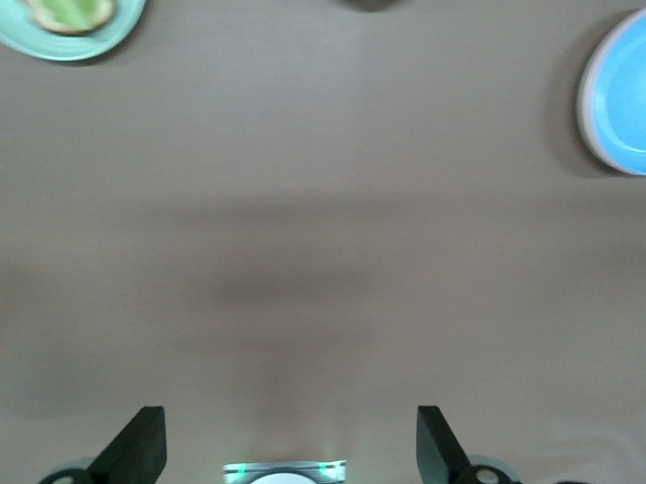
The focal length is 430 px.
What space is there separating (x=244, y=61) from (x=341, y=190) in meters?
0.194

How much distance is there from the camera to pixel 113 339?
1.952ft

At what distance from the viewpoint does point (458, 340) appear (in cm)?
63.8

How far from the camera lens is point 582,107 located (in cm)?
53.8

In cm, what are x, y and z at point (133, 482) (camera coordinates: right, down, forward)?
(-5.6, 7.1, 12.2)

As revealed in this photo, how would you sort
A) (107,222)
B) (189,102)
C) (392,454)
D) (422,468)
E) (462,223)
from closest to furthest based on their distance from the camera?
(422,468) → (189,102) → (107,222) → (462,223) → (392,454)

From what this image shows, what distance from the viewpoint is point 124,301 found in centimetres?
58.0

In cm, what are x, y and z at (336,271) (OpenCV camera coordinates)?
(1.8, 4.0, 59.0)

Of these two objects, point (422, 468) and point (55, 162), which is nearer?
point (422, 468)

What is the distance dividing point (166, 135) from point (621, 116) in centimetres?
57.0

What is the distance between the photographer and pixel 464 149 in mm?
554

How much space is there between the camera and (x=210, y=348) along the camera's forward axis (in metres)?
0.611

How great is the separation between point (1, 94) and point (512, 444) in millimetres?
890

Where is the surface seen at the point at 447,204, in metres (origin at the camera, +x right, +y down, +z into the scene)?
(0.166, -0.051, 0.574)

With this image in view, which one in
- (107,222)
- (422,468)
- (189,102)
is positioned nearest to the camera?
(422,468)

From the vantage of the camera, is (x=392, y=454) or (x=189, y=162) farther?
(x=392, y=454)

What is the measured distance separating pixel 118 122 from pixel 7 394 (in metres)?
0.436

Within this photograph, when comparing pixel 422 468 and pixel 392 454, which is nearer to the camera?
pixel 422 468

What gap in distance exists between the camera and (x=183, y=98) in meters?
0.510

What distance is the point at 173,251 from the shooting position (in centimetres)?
56.3

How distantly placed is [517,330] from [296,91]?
470 millimetres

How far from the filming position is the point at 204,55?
1.637 ft

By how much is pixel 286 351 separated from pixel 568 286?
426 mm
